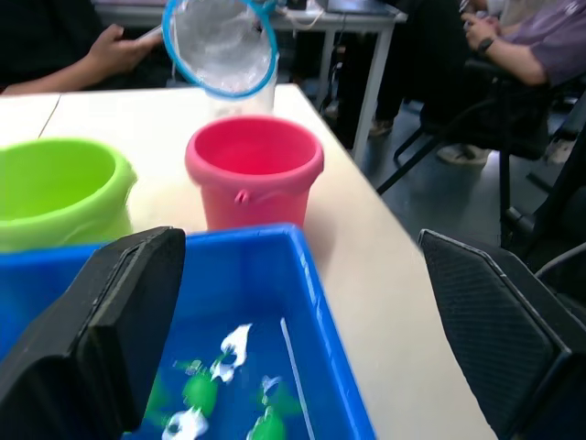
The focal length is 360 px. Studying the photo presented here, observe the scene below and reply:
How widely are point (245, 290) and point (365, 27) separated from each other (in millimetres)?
1001

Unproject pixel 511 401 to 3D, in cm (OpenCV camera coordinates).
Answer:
(3.9, 3.2, 6.3)

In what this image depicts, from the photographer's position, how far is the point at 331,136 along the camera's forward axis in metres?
0.524

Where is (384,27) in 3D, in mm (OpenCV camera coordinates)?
(264, -548, 1017)

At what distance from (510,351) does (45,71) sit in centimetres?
111.2

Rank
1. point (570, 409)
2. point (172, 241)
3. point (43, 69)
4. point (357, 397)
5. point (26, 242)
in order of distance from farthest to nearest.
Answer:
point (43, 69)
point (26, 242)
point (357, 397)
point (172, 241)
point (570, 409)

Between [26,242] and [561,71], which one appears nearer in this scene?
[26,242]

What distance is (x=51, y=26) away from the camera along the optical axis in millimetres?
856

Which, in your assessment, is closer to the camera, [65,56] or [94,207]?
[94,207]

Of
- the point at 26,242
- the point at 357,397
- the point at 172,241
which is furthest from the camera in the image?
the point at 26,242

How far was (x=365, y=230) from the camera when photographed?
0.364 m

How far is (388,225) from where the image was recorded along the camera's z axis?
0.372 m

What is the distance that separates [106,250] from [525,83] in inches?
47.21

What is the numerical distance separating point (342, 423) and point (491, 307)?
0.336 feet

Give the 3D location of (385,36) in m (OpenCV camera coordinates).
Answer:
(0.272, -0.537, 1.041)

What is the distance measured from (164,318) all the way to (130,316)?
20 millimetres

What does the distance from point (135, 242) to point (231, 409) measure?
0.512 feet

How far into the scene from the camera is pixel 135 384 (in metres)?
0.065

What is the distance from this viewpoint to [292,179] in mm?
250

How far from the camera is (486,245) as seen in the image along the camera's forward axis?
0.077 metres

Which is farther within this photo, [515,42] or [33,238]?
[515,42]

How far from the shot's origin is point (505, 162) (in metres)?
1.125

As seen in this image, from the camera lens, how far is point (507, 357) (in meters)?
0.063
